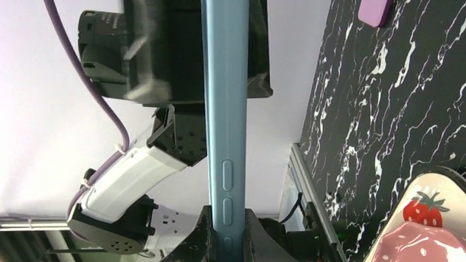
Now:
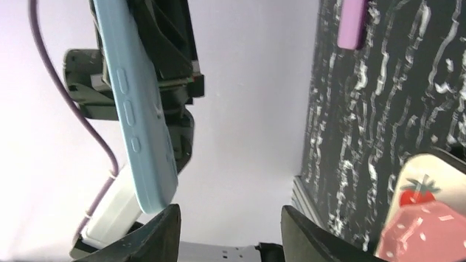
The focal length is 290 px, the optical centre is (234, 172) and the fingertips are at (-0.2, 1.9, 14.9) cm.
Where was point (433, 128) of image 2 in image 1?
[452, 144]
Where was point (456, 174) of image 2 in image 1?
out of view
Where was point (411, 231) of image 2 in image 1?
[411, 244]
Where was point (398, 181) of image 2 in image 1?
[406, 191]
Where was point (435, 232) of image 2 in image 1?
[437, 252]
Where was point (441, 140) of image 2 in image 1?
[459, 158]
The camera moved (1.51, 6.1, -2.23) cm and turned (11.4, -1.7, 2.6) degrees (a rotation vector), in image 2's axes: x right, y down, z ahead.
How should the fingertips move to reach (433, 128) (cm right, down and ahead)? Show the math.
Same point in image 1: (452, 144)
Lens distortion: small
Corrected for the turn = (452, 144) rotated by (-11.4, 1.7, -2.6) degrees = (465, 192)
Shift in y = 192 - 128 = 64 px
Pixels from centre = 192 - 172 = 20 px
Depth = (focal length * move down - pixels from centre * move ahead) / shift = (290 * 6.1 - 20 * (-2.23)) / 64 = (1769 - (-44.6)) / 64 = 1813.6 / 64 = 28.3 cm
Right of the camera ~ 19.7 cm
Down from the camera ~ -4.3 cm
From the fingertips = (right, down, depth) - fingertips = (19.7, -4.3, 28.3) - (-0.2, 1.9, 14.9) = (19.9, -6.2, 13.4) cm
Would closing now pinch that exact spot? no
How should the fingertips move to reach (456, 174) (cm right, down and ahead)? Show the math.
Same point in image 1: out of view, so can't triangulate
Estimated depth ~ 23.9 cm
Right of the camera ~ 18.6 cm
Down from the camera ~ 0.2 cm
From the fingertips = (right, down, depth) - fingertips = (18.6, 0.2, 23.9) - (-0.2, 1.9, 14.9) = (18.8, -1.7, 9.0) cm
Would closing now pinch that exact spot? no
